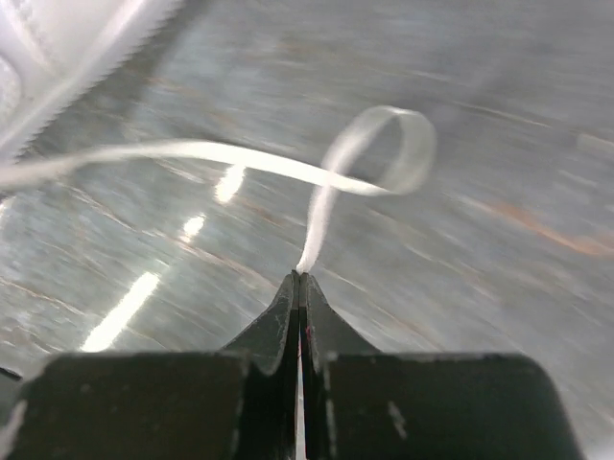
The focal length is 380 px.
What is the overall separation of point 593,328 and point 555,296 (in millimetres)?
42

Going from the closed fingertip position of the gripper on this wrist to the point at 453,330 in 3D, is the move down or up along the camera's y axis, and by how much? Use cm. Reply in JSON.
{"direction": "down", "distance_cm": 4.0}

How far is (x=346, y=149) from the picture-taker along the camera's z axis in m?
0.174

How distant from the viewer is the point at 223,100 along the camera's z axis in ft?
0.532

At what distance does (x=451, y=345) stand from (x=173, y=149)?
7.81 inches

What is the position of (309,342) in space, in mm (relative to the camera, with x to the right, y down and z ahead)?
(1, 25, 82)

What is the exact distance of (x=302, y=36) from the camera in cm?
15.2

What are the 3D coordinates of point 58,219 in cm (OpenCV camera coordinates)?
(-12.3, -0.5, 18.5)

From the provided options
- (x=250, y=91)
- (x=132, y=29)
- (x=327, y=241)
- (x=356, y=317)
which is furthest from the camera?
(x=356, y=317)

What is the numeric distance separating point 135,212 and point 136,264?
0.030 metres

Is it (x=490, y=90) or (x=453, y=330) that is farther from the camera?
(x=453, y=330)

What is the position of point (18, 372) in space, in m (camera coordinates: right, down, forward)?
(-0.178, 0.088, 0.231)

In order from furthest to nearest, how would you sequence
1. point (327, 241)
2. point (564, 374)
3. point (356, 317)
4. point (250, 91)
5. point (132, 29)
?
point (564, 374) > point (356, 317) > point (327, 241) > point (250, 91) > point (132, 29)

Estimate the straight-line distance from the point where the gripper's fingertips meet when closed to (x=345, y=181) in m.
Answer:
0.059

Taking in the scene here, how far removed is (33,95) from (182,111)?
5.7 centimetres

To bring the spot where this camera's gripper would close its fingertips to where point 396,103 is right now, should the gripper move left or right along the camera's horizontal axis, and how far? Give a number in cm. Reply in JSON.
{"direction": "right", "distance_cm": 4.2}

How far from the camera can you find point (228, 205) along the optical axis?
0.607 ft

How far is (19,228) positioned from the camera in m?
0.186

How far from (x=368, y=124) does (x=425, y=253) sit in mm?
78

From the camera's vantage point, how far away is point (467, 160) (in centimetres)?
17.9

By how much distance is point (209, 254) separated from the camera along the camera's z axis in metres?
0.197

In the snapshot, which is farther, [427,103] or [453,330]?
[453,330]

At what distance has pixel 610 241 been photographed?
0.204 m

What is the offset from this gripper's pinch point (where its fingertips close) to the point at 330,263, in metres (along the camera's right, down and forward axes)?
(0.015, -0.003, 0.054)

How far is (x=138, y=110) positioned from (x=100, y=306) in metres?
0.114

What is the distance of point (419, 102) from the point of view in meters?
0.166

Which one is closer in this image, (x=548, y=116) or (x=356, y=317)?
(x=548, y=116)
